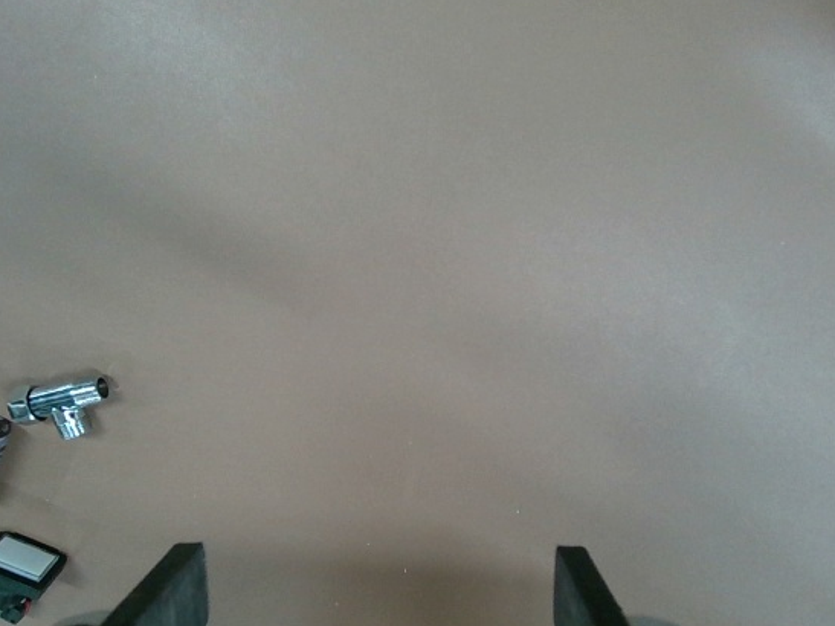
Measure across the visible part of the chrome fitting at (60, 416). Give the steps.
Physical size ≈ 3.8 cm
Opposite edges: (56, 384), (64, 438)
Size in the image = √((64 - 56)² + (438 - 384)²) = 55 px
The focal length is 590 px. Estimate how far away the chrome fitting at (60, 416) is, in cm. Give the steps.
Depth = focal length × physical size / size in the image = 590 × 3.8 / 55 = 40.8 cm
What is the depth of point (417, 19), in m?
0.352
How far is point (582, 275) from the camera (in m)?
0.395
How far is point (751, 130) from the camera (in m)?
0.375
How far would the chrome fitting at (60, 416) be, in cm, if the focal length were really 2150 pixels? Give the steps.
Depth = focal length × physical size / size in the image = 2150 × 3.8 / 55 = 148.5 cm
